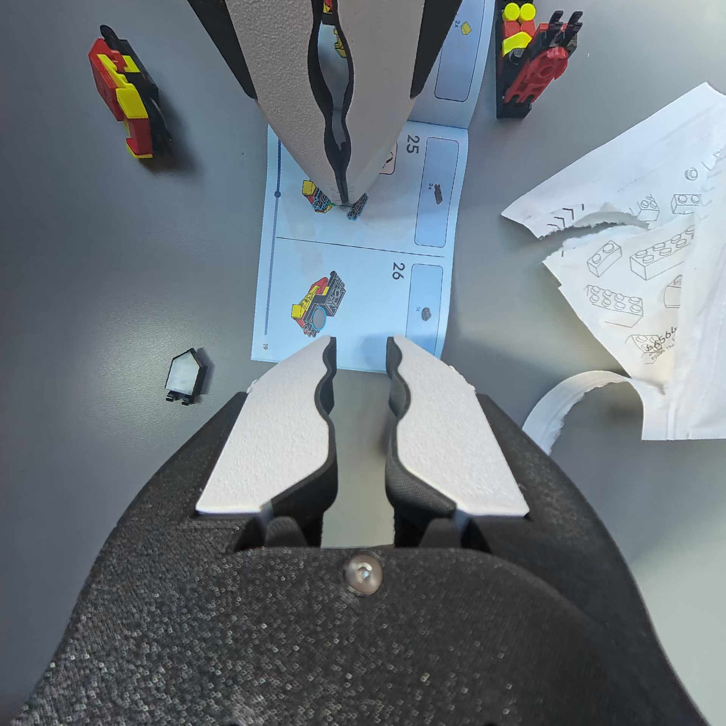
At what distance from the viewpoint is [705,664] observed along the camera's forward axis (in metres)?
0.190

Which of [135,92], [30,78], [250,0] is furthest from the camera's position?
[30,78]

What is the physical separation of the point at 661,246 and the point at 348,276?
5.98 inches

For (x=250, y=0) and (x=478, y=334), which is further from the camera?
(x=478, y=334)

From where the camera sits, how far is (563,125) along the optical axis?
0.547 feet

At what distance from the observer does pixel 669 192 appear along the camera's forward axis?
16.5cm

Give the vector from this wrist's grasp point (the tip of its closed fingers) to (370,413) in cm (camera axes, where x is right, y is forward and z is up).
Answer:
(0.5, 2.6, -3.8)

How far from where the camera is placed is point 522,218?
161mm

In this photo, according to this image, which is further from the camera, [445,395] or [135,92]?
[135,92]

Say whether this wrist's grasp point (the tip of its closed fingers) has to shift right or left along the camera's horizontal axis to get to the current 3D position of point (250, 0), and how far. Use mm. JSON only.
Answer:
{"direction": "left", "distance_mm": 33}

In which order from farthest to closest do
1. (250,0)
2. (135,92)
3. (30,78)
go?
1. (30,78)
2. (135,92)
3. (250,0)

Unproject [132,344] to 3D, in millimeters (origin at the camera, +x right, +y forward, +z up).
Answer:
(-120, 159, 10)

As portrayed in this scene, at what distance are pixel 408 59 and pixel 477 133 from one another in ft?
0.270

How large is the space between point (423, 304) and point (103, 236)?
169mm

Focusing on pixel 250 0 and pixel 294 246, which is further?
pixel 294 246

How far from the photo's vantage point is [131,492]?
6.41 inches

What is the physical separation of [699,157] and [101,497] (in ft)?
1.217

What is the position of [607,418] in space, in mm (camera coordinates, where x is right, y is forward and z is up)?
(143, 178, -32)

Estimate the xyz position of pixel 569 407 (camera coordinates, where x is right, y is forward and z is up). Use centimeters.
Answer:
(11.7, 17.3, -2.5)

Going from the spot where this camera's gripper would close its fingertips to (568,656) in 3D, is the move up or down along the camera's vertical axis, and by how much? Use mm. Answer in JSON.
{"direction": "down", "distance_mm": 50}

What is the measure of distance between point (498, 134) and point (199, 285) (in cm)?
18.0

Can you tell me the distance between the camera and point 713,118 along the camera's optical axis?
16.5cm

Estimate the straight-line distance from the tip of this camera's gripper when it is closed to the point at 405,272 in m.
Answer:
0.051

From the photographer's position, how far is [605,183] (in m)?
0.163

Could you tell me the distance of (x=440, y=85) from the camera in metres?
0.149

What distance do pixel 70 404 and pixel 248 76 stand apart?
0.173 meters

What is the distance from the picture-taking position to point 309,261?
0.163 metres
